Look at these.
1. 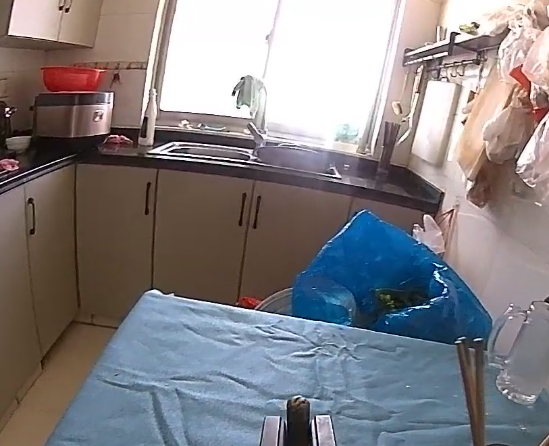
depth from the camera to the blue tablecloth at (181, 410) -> Somewhere near 424 mm.
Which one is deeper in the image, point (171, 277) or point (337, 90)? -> point (337, 90)
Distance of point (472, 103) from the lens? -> I'd estimate 1229 mm.
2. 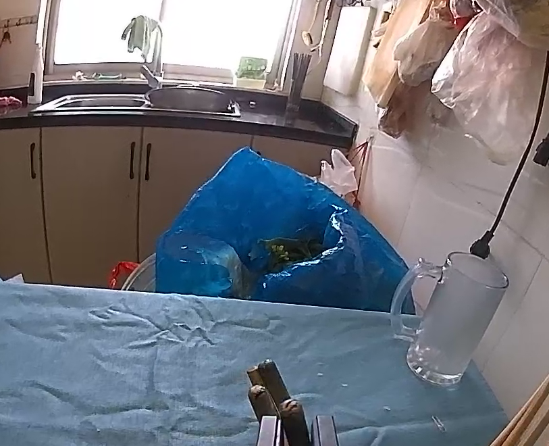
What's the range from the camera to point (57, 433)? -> That's 303 mm.
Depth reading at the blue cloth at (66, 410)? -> The depth is 330 mm.
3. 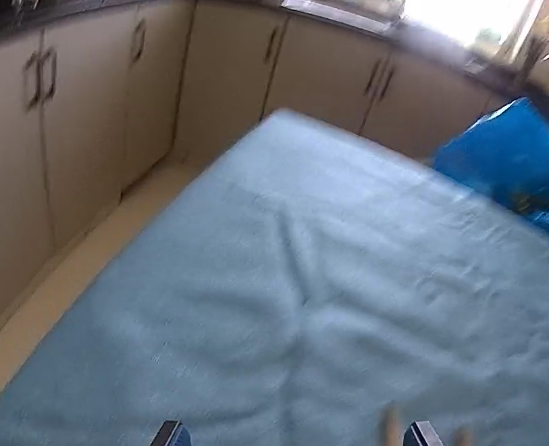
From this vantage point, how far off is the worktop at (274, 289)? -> About 304 mm.
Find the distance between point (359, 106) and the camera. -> Roughly 1444 mm from the viewpoint.
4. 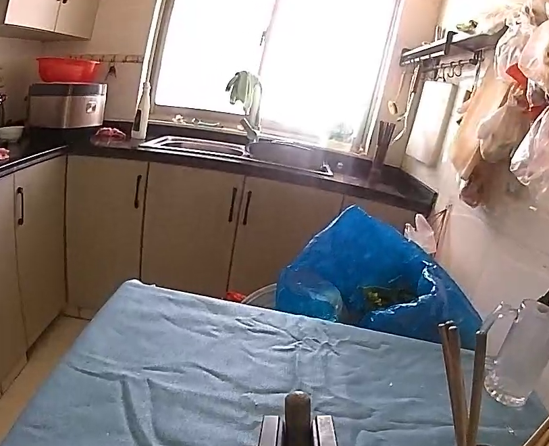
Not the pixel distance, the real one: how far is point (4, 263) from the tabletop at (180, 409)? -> Approximately 1100 mm.
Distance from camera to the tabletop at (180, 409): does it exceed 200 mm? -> yes
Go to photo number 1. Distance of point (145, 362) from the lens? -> Around 494 mm.
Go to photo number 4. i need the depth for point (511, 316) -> 532 mm, roughly.
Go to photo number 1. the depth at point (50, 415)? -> Its depth is about 1189 mm.
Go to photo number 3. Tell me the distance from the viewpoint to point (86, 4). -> Estimated at 894 mm.
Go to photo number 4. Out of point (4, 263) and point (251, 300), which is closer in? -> It looks like point (251, 300) is nearer.
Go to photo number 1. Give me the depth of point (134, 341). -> Roughly 530 mm.
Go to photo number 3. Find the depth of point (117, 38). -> The depth is 1075 mm.
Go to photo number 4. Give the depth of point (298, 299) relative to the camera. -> Its depth is about 828 mm.
